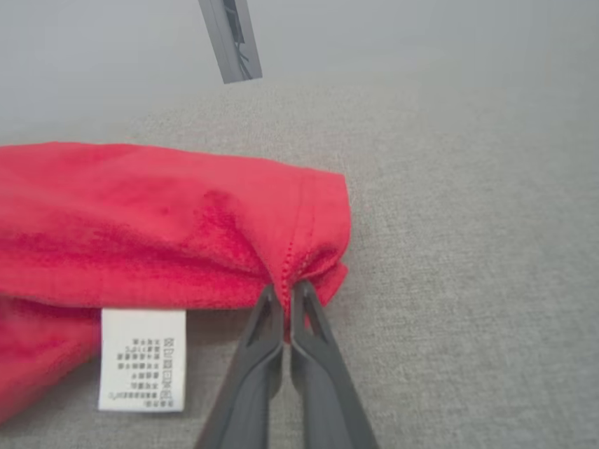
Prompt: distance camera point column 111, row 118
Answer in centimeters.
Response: Roughly 30.9 cm.

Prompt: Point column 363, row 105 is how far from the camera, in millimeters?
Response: Its depth is about 240 mm.

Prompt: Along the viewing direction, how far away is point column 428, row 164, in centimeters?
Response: Maybe 18.1 cm.

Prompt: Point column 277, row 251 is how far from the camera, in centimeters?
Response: It's 10.8 cm away.

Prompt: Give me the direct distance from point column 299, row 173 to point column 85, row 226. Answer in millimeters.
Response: That's roughly 82 mm.

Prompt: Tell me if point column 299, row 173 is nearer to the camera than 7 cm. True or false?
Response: false

